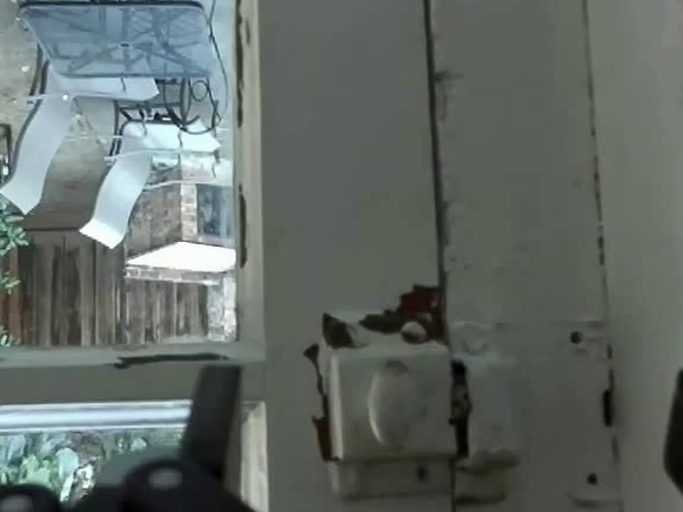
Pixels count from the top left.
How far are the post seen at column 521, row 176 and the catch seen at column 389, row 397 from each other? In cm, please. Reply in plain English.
Best guess: 7.6 cm.
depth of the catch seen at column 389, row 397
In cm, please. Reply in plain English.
Depth: 20.2 cm.
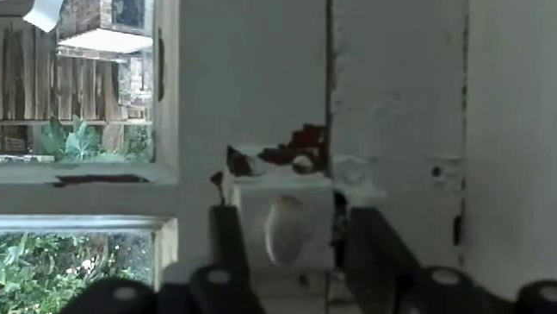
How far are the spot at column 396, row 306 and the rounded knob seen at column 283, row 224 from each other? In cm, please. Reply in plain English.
Best guess: 4.8 cm.
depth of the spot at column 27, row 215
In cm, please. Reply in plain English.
Depth: 18.5 cm.
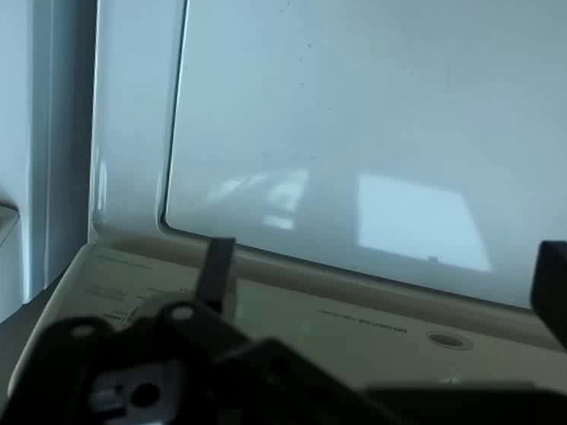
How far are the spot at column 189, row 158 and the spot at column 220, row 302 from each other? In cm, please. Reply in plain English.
Best guess: 46.8 cm.
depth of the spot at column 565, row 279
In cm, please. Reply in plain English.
Depth: 14.3 cm.
